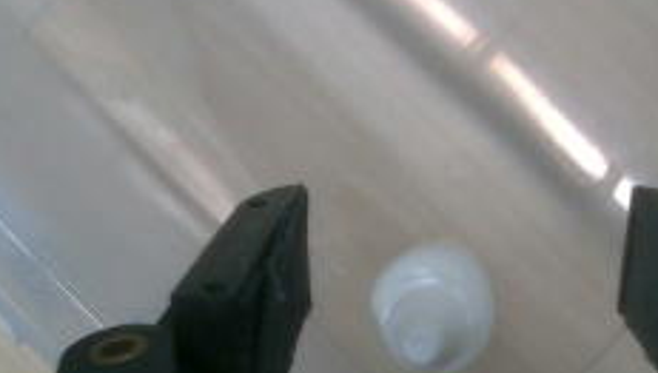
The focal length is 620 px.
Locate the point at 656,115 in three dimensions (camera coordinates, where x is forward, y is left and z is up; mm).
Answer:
(186, -104, 23)

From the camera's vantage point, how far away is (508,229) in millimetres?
194

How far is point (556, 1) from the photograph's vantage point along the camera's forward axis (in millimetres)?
192

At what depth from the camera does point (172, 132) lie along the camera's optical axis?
21.5 cm

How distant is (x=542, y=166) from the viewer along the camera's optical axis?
192 mm

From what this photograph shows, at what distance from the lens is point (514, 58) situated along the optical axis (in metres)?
0.194

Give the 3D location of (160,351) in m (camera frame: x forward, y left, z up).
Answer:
(0.070, 0.018, -0.018)

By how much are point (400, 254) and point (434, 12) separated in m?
0.080

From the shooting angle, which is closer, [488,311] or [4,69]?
[488,311]

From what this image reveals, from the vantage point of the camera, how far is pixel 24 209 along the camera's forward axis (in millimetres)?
225

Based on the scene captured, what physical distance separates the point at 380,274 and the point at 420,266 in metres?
0.014

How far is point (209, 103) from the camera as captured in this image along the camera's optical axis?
21.3 centimetres

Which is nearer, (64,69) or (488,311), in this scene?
(488,311)

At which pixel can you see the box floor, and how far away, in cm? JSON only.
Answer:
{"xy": [235, 132], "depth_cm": 21.1}

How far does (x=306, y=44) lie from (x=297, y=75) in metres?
0.011

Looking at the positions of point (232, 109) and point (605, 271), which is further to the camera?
point (232, 109)

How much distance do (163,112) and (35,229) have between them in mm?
59

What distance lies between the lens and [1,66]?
227 mm
